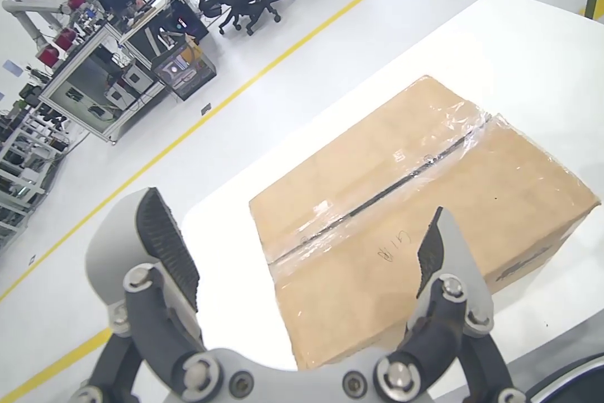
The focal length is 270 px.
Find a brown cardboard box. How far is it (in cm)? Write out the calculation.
Position in the image: (342, 227)
Edges: (281, 311), (526, 139)
Size in pixels = √((526 − 281)² + (311 − 139)²) = 299 px
True size ≈ 28.6 cm
Distance from the camera = focal length × true size / size in pixels = 270 × 28.6 / 299 = 25.8 cm
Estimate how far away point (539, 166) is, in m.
0.223
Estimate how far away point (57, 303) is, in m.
1.991
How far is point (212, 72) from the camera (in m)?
2.518
